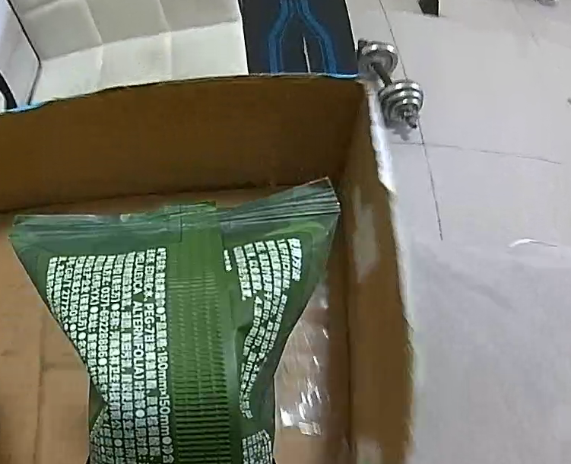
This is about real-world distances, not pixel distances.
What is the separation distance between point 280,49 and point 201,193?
38.15 inches

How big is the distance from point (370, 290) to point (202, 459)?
15.9cm

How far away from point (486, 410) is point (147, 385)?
0.256 metres

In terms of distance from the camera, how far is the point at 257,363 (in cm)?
8.2

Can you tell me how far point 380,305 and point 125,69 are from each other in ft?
2.408

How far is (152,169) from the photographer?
0.909 ft

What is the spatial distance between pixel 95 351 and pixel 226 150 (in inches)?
8.07

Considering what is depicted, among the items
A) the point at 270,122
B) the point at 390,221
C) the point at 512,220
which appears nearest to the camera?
the point at 390,221

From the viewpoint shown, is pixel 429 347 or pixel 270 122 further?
pixel 429 347

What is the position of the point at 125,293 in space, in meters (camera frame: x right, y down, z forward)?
(-0.029, 0.011, 0.081)

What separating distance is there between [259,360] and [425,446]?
0.217 meters

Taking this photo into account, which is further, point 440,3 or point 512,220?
point 440,3

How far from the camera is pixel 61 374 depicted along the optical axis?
0.863ft

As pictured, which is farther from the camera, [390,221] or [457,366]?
[457,366]

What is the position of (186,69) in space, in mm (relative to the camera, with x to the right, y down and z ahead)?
(-153, -286, 768)

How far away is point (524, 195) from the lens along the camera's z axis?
3.800ft

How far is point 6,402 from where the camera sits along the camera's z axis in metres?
0.253

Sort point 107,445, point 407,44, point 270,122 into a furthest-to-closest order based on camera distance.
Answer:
1. point 407,44
2. point 270,122
3. point 107,445

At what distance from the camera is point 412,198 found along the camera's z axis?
3.697 ft

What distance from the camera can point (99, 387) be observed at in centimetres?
7.2

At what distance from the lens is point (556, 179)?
3.910 ft

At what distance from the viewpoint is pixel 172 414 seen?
0.071m

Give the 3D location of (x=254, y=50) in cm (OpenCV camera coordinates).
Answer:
(-5.7, -47.4, 115.8)
